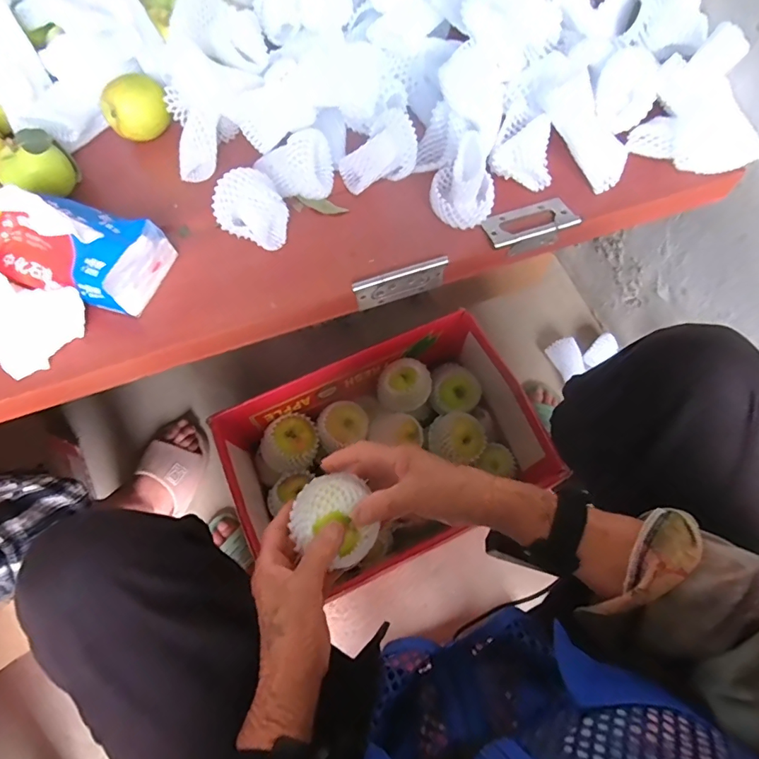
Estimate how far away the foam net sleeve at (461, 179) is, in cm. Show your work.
Edges: (467, 131), (467, 229)
Physical span ≈ 10.1 cm
Span in pixels = 229 - 131 = 98 px
Focal length ≈ 450 px
Depth = focal length · physical span / span in pixels = 450 · 10.1 / 98 = 46.4 cm
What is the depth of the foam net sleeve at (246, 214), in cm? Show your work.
Edges: (256, 169), (256, 245)
Physical span ≈ 7.7 cm
Span in pixels = 245 - 169 = 76 px
Depth = focal length · physical span / span in pixels = 450 · 7.7 / 76 = 45.6 cm
